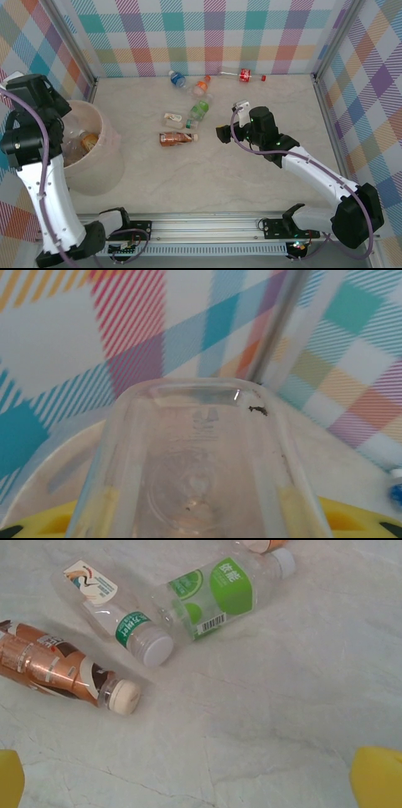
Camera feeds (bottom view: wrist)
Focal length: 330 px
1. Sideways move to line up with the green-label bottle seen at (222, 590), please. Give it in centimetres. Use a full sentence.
The side-to-side move that centers the gripper on the green-label bottle seen at (222, 590) is 4 centimetres right.
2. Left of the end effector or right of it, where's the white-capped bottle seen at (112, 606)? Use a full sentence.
From the hand's current position, the white-capped bottle seen at (112, 606) is to the left.
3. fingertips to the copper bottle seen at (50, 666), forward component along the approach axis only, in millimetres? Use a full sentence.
Ignoring sideways offset, the copper bottle seen at (50, 666) is ahead of the fingertips along the gripper's pointing direction by 200 millimetres.
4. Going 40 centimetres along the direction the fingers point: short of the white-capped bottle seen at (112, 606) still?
no
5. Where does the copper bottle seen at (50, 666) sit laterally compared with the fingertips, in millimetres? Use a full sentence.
Relative to the jaws, the side-to-side position of the copper bottle seen at (50, 666) is 125 millimetres left.
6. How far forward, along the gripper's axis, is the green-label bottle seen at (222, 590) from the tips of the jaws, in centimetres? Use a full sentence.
The approach depth from the fingertips to the green-label bottle seen at (222, 590) is about 25 centimetres.
